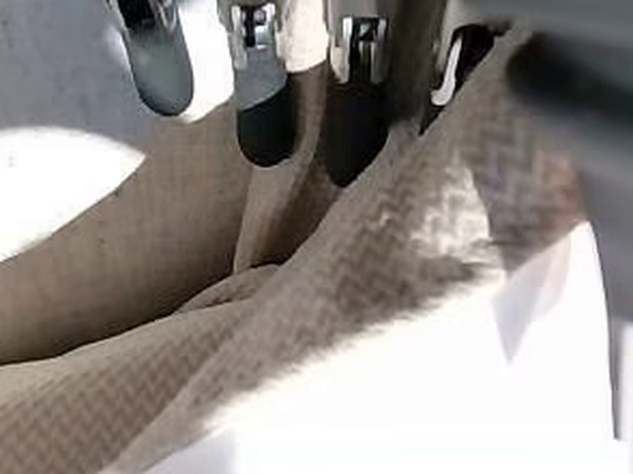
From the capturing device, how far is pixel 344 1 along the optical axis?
4.96 inches

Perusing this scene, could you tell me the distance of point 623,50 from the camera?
6.3cm

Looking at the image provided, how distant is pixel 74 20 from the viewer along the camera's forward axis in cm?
17.5

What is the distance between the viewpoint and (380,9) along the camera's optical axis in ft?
0.409

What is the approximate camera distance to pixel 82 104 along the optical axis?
0.187m

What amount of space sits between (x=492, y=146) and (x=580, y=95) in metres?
0.030

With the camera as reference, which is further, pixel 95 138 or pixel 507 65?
pixel 95 138

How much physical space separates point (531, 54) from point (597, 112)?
10mm

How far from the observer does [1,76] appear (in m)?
0.177

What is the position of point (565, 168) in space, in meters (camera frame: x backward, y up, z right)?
(-0.101, 0.010, 0.036)

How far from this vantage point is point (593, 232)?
0.270ft

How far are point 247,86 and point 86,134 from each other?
0.208 feet

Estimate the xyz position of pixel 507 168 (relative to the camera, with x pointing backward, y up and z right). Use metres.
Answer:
(-0.100, 0.010, 0.028)

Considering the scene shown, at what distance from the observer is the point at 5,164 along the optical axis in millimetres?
189

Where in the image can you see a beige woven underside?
[3,436]

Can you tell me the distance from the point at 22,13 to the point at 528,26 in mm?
140
